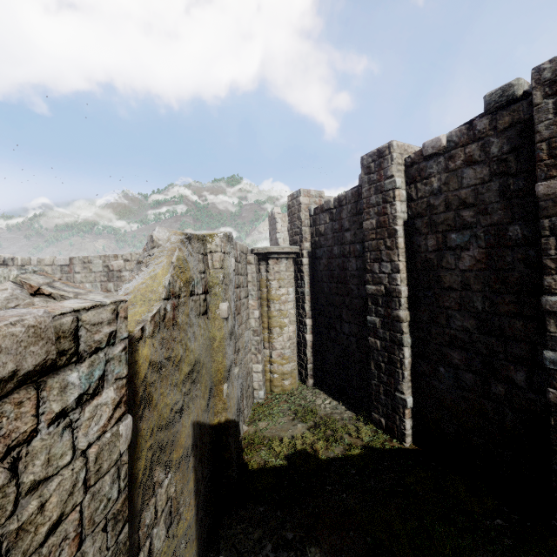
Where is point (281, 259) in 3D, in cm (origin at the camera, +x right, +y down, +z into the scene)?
(13, -79, 1177)

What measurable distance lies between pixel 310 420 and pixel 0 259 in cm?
1328

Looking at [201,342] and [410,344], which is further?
[410,344]

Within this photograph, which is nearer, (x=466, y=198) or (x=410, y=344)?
(x=466, y=198)

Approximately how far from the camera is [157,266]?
4191 millimetres

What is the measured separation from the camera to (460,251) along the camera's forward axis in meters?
6.54

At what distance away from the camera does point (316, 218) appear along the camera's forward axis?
38.7ft

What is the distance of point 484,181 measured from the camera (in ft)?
19.8

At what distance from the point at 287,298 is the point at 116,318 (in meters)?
9.65

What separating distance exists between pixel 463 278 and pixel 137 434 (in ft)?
23.1

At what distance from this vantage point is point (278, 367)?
1179 centimetres

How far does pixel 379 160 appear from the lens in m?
8.05

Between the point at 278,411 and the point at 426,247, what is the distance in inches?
294

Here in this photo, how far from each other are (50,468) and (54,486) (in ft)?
0.50

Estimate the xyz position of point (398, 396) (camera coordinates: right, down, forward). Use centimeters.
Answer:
(335, 330, 779)

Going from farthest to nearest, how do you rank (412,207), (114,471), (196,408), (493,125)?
(412,207), (493,125), (196,408), (114,471)

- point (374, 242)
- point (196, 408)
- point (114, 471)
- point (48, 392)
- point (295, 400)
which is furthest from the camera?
point (295, 400)

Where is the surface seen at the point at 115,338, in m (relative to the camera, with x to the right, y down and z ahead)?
(-1.44, 0.53, 2.46)

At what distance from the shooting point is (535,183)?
5270mm

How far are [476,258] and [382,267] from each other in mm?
2361

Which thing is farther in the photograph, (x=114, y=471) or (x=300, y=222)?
(x=300, y=222)

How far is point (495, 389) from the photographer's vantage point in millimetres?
6012

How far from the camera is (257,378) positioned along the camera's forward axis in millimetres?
11109
